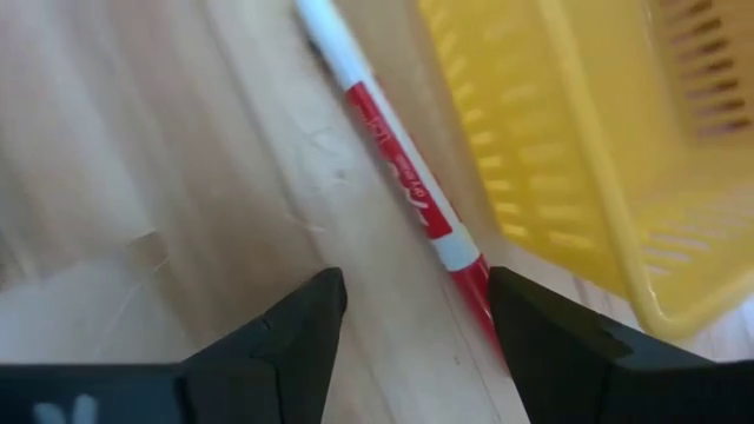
Query: Is the gap between the fingertips and the red-and-white marker smaller than 6 centimeters?
[A] Yes [B] No
Result: [A] Yes
